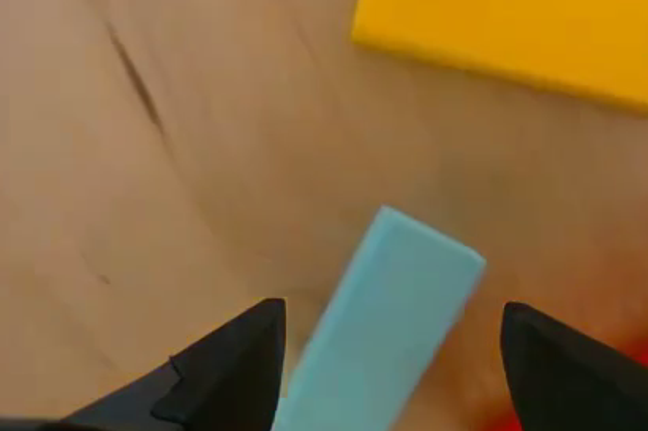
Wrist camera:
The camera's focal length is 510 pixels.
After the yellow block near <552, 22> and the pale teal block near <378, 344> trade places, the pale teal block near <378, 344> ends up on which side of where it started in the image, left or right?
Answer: right
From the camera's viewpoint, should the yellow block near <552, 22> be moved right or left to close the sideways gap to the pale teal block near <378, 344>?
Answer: left
